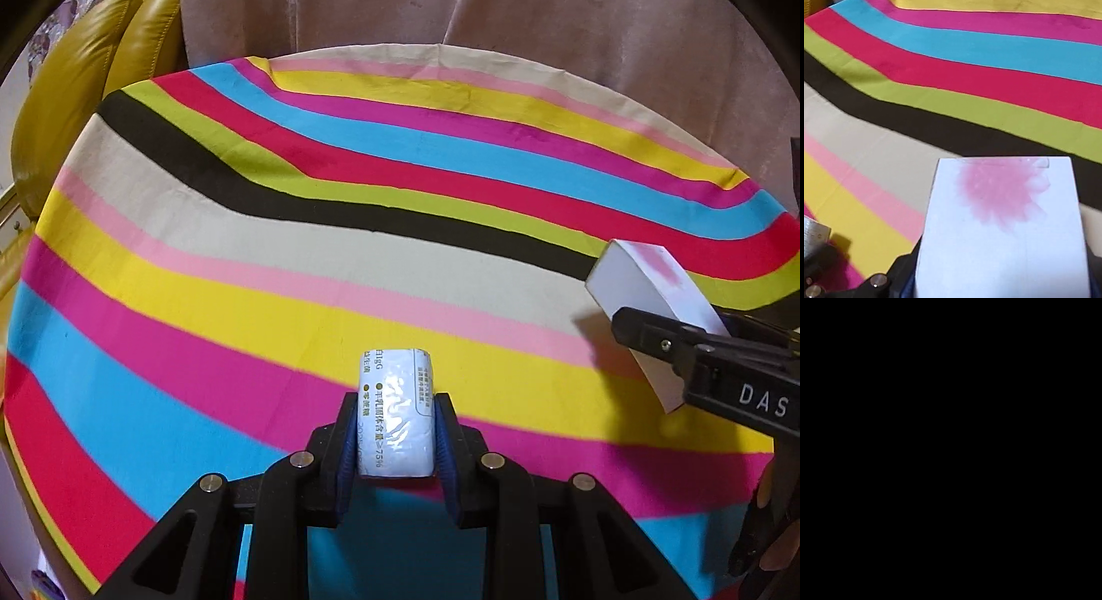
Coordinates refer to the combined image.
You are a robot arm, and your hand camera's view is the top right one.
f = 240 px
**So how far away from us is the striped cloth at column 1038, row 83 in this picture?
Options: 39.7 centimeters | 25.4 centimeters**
25.4 centimeters

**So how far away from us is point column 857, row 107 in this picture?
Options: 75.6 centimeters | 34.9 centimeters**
34.9 centimeters

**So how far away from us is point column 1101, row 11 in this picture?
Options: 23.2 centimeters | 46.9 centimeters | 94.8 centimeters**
23.2 centimeters

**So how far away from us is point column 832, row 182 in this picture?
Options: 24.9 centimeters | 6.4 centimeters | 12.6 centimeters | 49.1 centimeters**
24.9 centimeters

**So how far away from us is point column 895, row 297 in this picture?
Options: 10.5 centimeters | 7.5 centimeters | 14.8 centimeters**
7.5 centimeters

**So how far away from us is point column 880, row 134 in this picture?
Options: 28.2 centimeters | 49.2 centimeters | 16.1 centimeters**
28.2 centimeters

